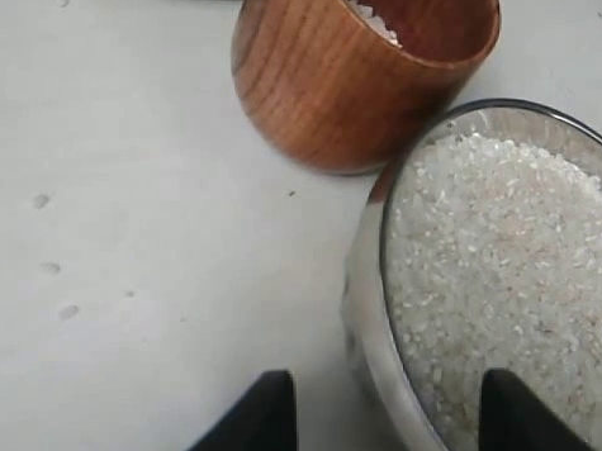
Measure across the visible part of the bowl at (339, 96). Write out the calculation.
Physical size ~ 7.8 cm
Edge pixels: (233, 74), (470, 74)
Apparent size = 470 - 233 = 237 px
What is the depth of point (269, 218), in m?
0.222
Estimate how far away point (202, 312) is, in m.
0.198
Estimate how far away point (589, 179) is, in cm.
23.3
